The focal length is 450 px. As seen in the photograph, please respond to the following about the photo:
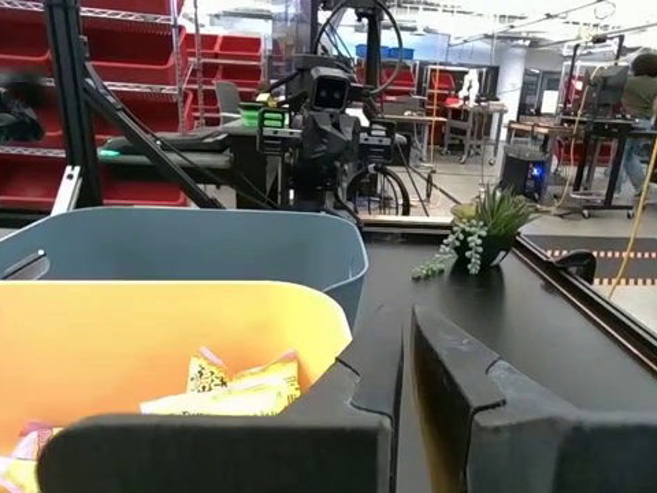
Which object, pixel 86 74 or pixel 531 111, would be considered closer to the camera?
pixel 86 74

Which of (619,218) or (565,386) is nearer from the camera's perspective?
(565,386)

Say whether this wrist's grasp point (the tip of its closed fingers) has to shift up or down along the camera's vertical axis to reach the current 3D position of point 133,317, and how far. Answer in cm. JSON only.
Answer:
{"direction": "down", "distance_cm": 2.5}

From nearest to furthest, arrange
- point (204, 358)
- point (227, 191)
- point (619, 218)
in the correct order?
point (204, 358)
point (227, 191)
point (619, 218)

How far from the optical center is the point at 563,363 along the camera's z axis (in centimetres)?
42.3

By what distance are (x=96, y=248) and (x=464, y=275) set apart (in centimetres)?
47.2

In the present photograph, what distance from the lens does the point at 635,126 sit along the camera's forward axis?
13.186 feet

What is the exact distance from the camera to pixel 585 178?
4461 millimetres

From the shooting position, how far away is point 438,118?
186.98 inches

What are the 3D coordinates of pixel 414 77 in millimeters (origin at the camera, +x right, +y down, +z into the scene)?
(951, -1867, 4818)

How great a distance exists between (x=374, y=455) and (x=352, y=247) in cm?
38.7

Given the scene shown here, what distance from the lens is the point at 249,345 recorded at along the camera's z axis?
0.950 ft

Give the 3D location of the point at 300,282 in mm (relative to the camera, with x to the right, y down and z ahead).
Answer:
(-29, 39, 477)

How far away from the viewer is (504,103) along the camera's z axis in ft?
15.78

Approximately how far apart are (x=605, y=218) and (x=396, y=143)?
424.1cm

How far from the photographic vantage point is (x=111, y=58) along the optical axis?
3.15 meters

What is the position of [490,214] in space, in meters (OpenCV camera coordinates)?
(0.247, -0.049, 0.654)

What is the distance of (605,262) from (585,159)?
1.86m

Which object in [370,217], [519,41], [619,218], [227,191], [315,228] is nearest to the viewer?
[315,228]

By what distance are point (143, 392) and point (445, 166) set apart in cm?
465.3

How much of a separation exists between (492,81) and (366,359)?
5.28m

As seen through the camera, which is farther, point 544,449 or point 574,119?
point 574,119

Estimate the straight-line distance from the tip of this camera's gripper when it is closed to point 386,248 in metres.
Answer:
0.64

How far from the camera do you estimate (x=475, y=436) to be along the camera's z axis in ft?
0.18

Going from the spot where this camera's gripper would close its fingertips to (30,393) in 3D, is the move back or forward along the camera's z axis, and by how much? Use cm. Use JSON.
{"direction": "forward", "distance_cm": 18.3}

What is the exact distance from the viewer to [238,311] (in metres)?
0.29

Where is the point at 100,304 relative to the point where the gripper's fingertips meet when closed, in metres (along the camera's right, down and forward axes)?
(-0.158, 0.017, 0.173)
